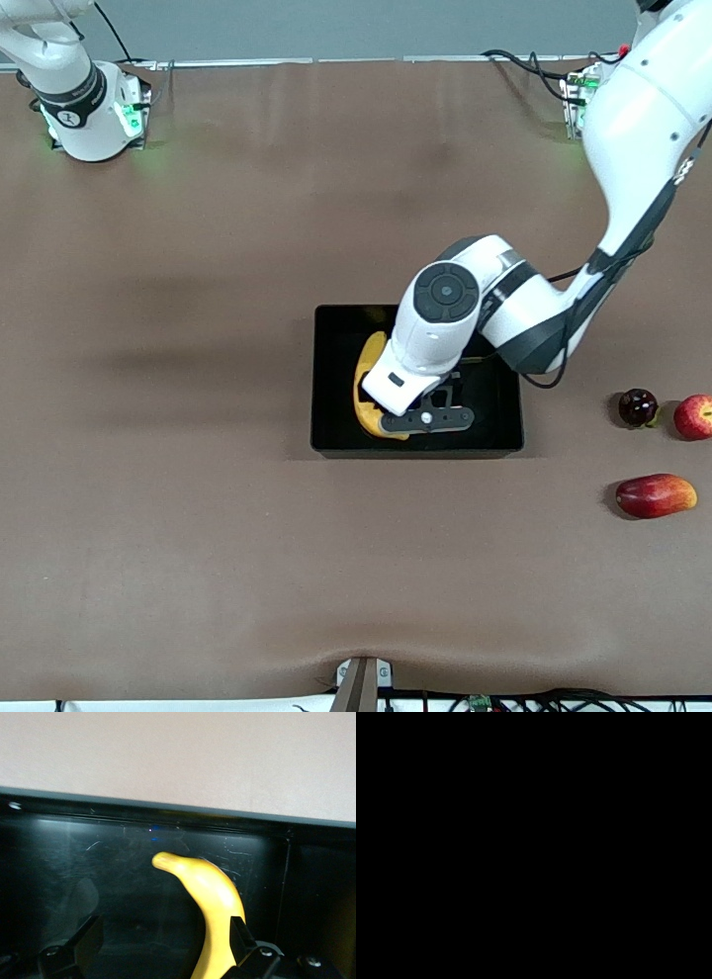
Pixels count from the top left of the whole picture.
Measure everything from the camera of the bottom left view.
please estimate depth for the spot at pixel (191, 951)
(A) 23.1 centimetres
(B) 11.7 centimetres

A

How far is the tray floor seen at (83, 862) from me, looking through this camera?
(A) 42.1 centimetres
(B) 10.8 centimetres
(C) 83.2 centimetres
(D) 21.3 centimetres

D

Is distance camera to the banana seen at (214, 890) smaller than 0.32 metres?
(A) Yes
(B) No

A

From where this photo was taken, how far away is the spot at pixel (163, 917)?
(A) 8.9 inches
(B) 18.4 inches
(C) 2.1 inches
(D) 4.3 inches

A

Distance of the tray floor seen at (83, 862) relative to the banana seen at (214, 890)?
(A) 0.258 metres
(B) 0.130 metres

B

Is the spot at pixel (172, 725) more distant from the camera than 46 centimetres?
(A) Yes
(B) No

B

